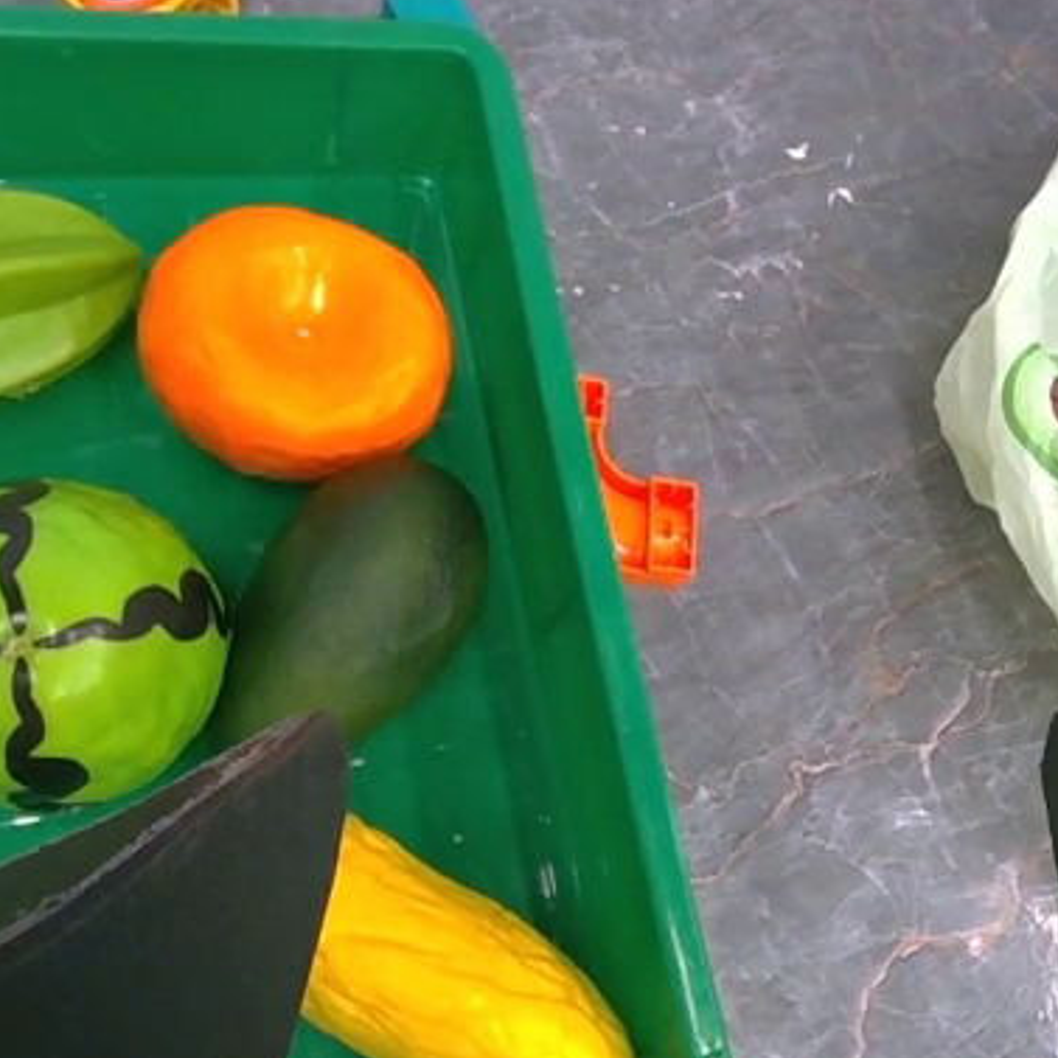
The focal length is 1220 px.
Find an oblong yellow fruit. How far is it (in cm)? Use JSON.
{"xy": [467, 989], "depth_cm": 29.9}
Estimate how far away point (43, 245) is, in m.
0.324
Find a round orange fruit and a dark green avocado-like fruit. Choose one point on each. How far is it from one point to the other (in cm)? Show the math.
Round orange fruit: at (293, 338), depth ≈ 32.5 cm
Dark green avocado-like fruit: at (355, 593), depth ≈ 31.4 cm
Gap in the image plane ≈ 7.1 cm
Depth gap = 32.5 - 31.4 = 1.1 cm
Straight-line distance = sqrt(gap in the image plane^2 + depth gap^2) = sqrt(7.1^2 + 1.1^2) = 7.2 cm
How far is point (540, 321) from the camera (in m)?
0.348
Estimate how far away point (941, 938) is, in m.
0.398
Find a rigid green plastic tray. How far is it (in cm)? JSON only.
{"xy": [63, 18], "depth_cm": 33.1}
